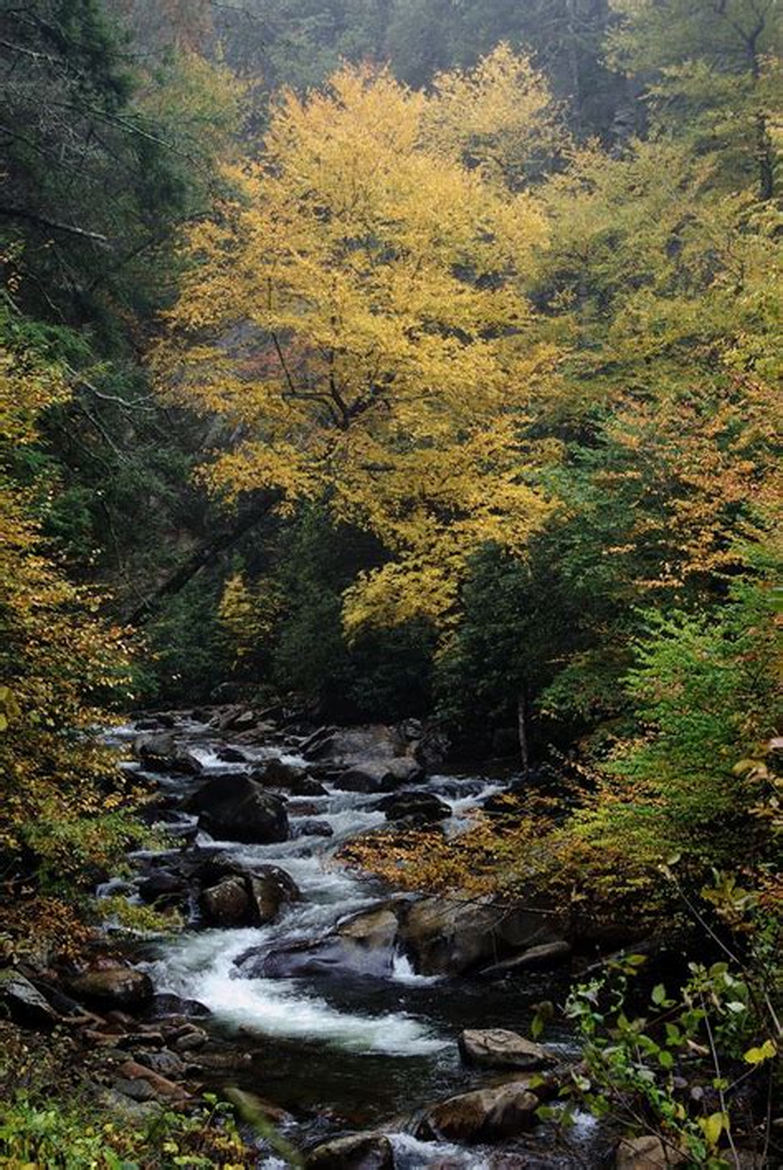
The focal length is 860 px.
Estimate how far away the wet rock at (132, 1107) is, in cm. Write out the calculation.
Edges: (98, 1099), (158, 1116)
True span ≈ 36.1 cm
Apparent span = √((158 - 98)² + (1116 - 1099)²) = 62 px
Depth = focal length × true span / apparent span = 860 × 36.1 / 62 = 500.7 cm
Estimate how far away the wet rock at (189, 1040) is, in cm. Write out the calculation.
Edges: (173, 1045), (208, 1035)
True span ≈ 28.8 cm
Apparent span = √((208 - 173)² + (1045 - 1035)²) = 36 px
Depth = focal length × true span / apparent span = 860 × 28.8 / 36 = 688.0 cm
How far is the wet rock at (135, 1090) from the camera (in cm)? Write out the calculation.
Edges: (113, 1088), (156, 1093)
True span ≈ 28.0 cm
Apparent span = √((156 - 113)² + (1093 - 1088)²) = 43 px
Depth = focal length × true span / apparent span = 860 × 28.0 / 43 = 560.0 cm
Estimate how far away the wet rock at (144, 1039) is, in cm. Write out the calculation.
Edges: (117, 1043), (163, 1039)
True span ≈ 36.3 cm
Apparent span = √((163 - 117)² + (1043 - 1039)²) = 46 px
Depth = focal length × true span / apparent span = 860 × 36.3 / 46 = 678.7 cm
